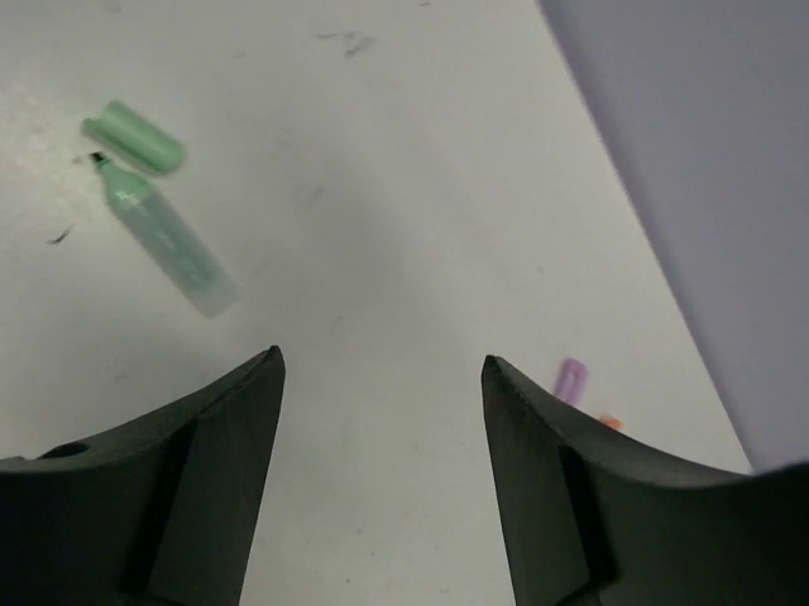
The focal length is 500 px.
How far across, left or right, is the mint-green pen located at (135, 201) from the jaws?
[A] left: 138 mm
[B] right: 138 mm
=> A
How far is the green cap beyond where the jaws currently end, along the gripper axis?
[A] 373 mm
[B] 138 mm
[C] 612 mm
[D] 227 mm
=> B
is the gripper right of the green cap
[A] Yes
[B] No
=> A
